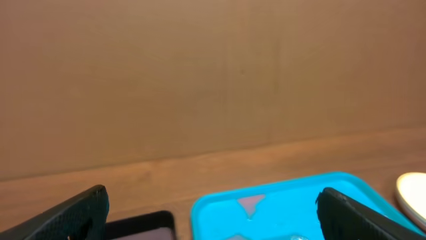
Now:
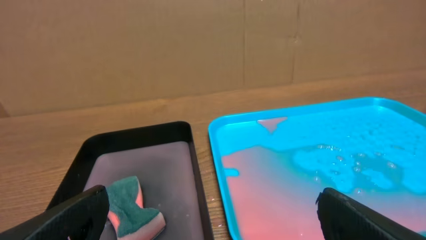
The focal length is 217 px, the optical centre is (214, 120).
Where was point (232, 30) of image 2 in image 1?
[215, 102]
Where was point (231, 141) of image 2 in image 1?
[212, 228]
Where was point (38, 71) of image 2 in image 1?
[19, 139]
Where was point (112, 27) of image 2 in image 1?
[98, 100]
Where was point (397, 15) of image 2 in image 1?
[362, 87]
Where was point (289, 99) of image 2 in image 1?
[267, 168]
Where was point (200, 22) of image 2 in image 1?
[185, 96]
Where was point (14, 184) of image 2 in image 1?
out of view
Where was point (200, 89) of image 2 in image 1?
[183, 152]
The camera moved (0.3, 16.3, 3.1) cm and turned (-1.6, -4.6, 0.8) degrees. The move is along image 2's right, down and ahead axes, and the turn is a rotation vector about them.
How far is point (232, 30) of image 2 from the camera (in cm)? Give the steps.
Same point in image 1: (215, 102)
Lens distortion: small
With the camera's turn undone = (215, 102) rotated by (1.6, 4.6, -0.8) degrees = (232, 96)
Parallax in y = 96 - 30 = 66 px
Pixels from centre = 96 - 120 = -24 px
Depth = (focal length · move down - pixels from centre · move ahead) / parallax = (217 · 16.3 - (-24) · 3.1) / 66 = (3537.1 - (-74.4)) / 66 = 3611.5 / 66 = 54.7 cm
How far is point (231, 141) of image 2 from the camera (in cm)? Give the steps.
Same point in image 1: (212, 228)
Lens distortion: small
With the camera's turn undone = (212, 228) rotated by (1.6, 4.6, -0.8) degrees = (231, 221)
Parallax in y = 221 - 141 = 80 px
Pixels from centre = 221 - 120 = 101 px
Depth = (focal length · move down - pixels from centre · move ahead) / parallax = (217 · 16.3 - 101 · 3.1) / 80 = (3537.1 - 313.1) / 80 = 3224 / 80 = 40.3 cm
